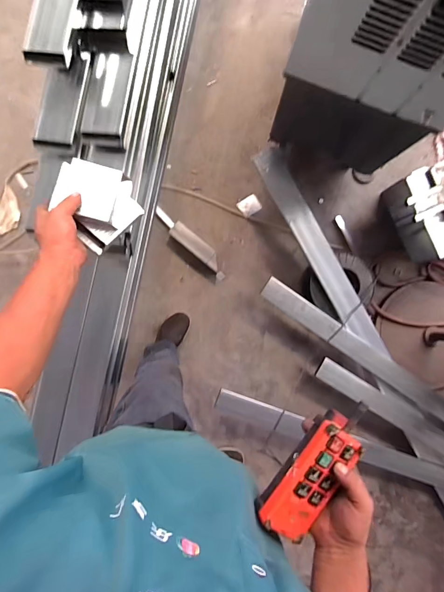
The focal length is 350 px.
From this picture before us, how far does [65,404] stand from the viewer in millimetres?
974

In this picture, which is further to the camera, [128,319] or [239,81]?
[239,81]

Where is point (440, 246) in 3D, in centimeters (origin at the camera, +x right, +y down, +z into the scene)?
(77.3, -17.4, 122.3)

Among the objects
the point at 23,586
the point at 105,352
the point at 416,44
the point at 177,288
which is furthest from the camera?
the point at 177,288

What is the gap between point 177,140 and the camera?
1414mm

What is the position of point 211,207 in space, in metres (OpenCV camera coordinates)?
(-0.042, -0.367, 1.439)

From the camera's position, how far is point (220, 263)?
56.73 inches

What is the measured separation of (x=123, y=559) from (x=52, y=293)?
360 millimetres

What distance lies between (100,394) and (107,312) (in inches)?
8.92

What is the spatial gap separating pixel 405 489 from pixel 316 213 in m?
1.225

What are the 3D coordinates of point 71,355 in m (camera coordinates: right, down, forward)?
(-0.425, 0.168, 0.978)

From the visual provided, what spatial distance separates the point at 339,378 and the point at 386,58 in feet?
3.402

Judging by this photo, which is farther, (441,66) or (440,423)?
(440,423)

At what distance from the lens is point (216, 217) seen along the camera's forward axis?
1.442 m

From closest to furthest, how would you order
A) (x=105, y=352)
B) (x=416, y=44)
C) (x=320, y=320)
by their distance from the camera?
(x=416, y=44), (x=105, y=352), (x=320, y=320)

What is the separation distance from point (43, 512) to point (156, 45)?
952 mm

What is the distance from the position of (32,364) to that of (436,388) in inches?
59.71

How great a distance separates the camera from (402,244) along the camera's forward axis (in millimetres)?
1338

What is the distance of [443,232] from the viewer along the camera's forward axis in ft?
3.999

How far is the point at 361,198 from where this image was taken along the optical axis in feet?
4.881

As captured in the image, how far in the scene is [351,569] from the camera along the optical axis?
0.439m

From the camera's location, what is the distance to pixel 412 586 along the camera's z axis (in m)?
1.433

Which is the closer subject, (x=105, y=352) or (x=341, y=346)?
(x=105, y=352)
